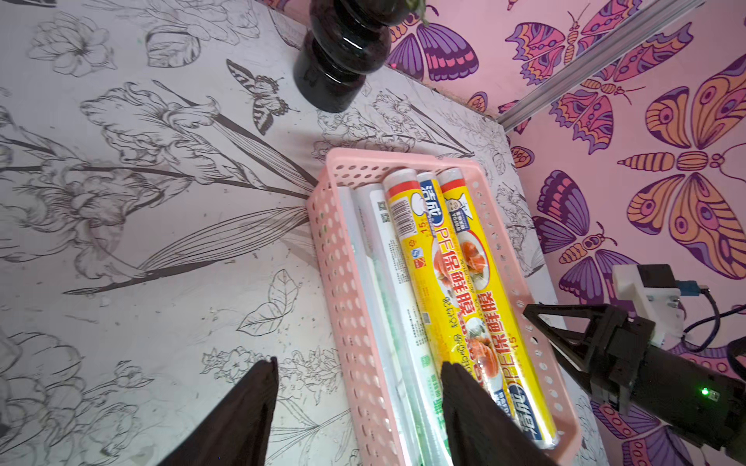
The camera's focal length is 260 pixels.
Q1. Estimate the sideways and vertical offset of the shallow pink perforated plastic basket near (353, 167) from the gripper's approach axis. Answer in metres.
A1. 0.006 m to the left, then 0.024 m up

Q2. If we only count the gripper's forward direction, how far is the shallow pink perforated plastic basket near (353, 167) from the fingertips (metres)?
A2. 0.186 m

